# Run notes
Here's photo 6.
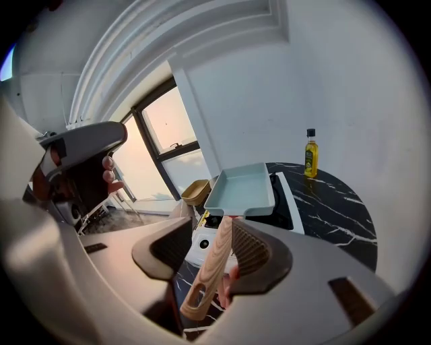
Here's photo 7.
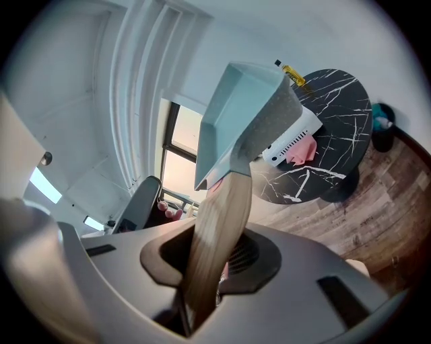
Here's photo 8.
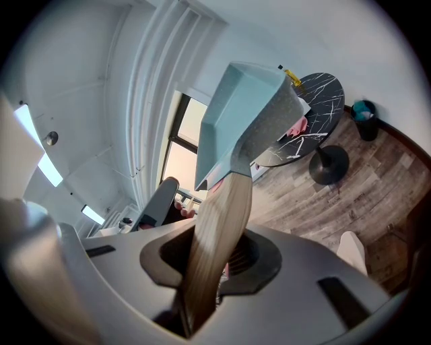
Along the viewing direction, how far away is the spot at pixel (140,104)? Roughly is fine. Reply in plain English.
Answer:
Seen from the camera, the spot at pixel (140,104) lies at a depth of 1.0 m.
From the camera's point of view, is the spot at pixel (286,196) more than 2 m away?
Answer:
nope
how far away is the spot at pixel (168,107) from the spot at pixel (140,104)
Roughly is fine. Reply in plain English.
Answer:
The vector from the spot at pixel (140,104) to the spot at pixel (168,107) has a length of 0.4 m.
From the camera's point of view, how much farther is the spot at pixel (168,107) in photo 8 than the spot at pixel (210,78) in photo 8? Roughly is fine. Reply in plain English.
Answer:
The front-to-back separation from the spot at pixel (210,78) in photo 8 back to the spot at pixel (168,107) in photo 8 is 0.3 m.
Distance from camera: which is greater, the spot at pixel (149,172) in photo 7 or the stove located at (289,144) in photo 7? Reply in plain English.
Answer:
From the camera's viewpoint, the farther of the spot at pixel (149,172) in photo 7 and the stove located at (289,144) in photo 7 is the spot at pixel (149,172) in photo 7.
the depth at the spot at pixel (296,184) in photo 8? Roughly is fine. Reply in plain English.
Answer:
Measured from the camera, the spot at pixel (296,184) in photo 8 is 1.0 m away.
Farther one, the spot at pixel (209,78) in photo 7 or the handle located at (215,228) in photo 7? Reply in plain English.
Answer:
Comparing the handle located at (215,228) in photo 7 and the spot at pixel (209,78) in photo 7, the more distant object is the spot at pixel (209,78) in photo 7.
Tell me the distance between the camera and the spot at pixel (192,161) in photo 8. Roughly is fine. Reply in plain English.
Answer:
Looking through the camera, the spot at pixel (192,161) in photo 8 is about 2.3 m away.
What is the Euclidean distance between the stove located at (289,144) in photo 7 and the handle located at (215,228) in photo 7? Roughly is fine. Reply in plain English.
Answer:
The distance separating the stove located at (289,144) in photo 7 and the handle located at (215,228) in photo 7 is roughly 0.4 m.
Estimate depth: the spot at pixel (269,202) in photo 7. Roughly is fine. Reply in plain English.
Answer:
From the lens, the spot at pixel (269,202) in photo 7 is about 0.4 m away.
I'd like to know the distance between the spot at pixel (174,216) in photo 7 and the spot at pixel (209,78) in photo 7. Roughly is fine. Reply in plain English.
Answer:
The 3D distance between the spot at pixel (174,216) in photo 7 and the spot at pixel (209,78) in photo 7 comes to 1.2 m.
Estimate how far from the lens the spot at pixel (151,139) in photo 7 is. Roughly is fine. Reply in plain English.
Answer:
The photo places the spot at pixel (151,139) in photo 7 at a depth of 1.4 m.
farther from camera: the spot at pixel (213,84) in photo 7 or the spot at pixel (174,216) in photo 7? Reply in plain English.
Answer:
Comparing the spot at pixel (213,84) in photo 7 with the spot at pixel (174,216) in photo 7, the object at greater depth is the spot at pixel (213,84) in photo 7.
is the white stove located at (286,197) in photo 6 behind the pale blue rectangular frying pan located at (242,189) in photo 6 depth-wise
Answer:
nope
